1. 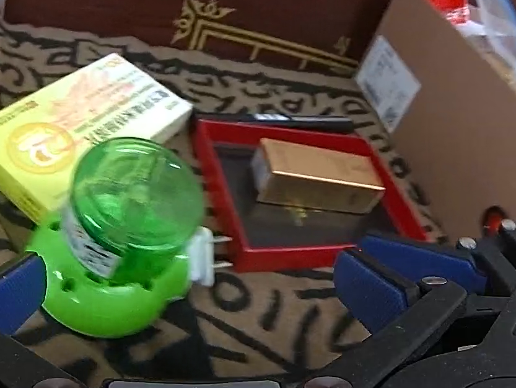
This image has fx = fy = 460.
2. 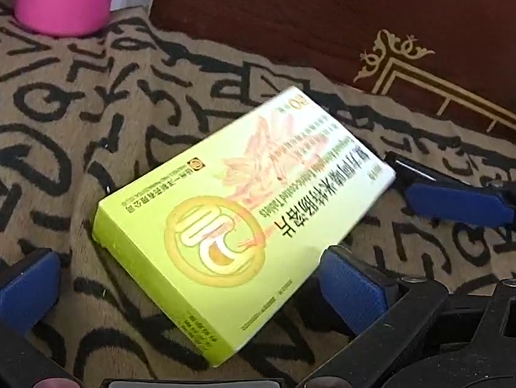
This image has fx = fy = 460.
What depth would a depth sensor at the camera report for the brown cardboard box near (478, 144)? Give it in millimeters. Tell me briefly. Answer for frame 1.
The brown cardboard box near (478, 144) sits 287 millimetres from the camera.
